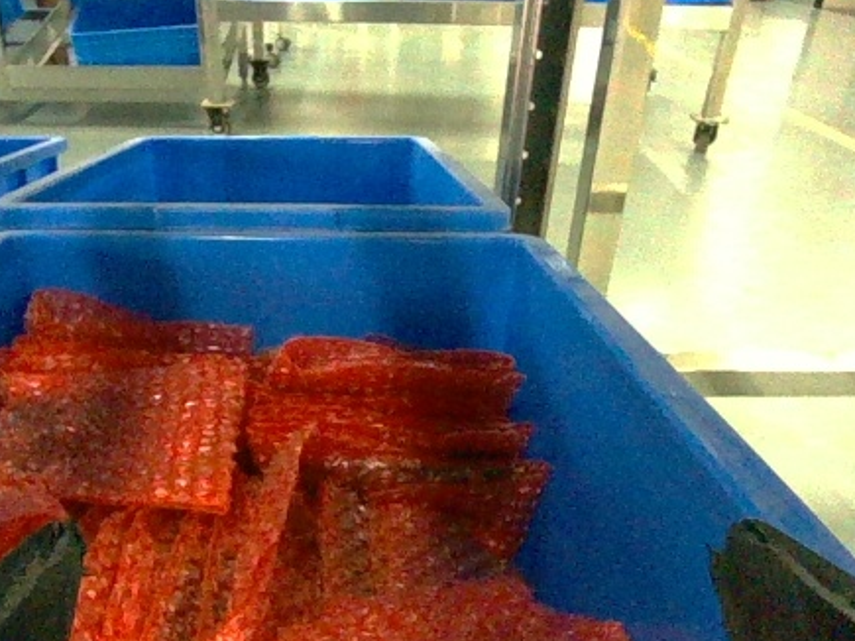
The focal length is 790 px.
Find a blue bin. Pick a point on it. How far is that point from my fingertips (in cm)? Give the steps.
Where the fingertips would meet: at (391, 544), depth: about 10.1 cm
Blue bin: at (205, 185), depth: about 95.9 cm
Forward = object depth - fingertip depth = 95.9 - 10.1 = 85.8 cm
Right of the fingertips: about -15.0 cm
Down from the fingertips: about -24.1 cm
Total distance = sqrt(forward^2 + right^2 + down^2) = sqrt(85.8^2 + (-15.0)^2 + (-24.1)^2) = 90.4 cm
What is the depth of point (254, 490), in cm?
36.1
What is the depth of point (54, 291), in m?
0.473
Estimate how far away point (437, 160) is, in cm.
76.2
